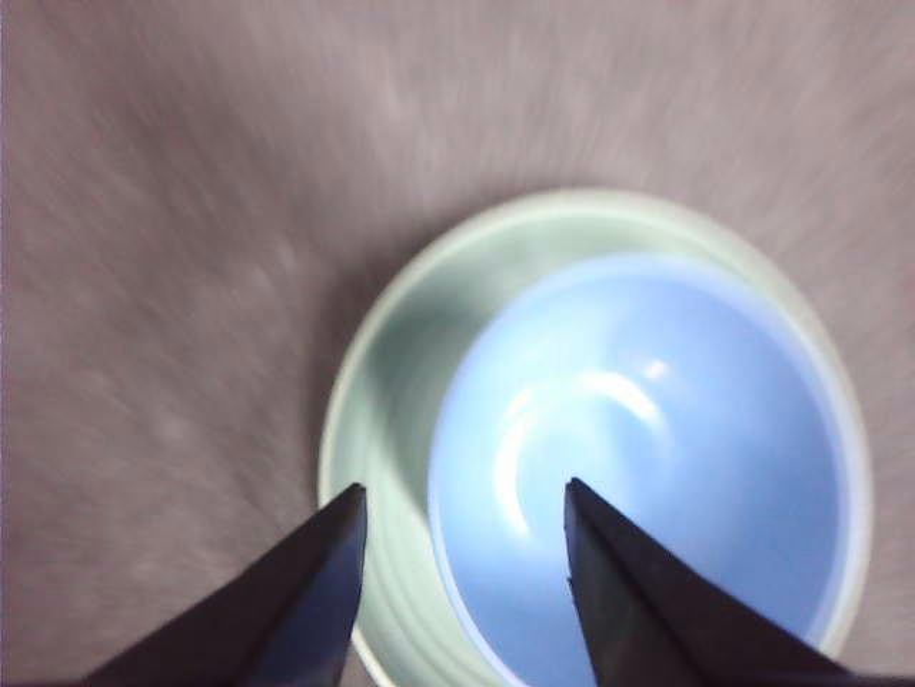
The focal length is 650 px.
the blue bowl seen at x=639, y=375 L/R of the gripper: right
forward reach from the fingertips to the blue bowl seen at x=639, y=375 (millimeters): 125
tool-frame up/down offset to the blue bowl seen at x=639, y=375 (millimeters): 28 down
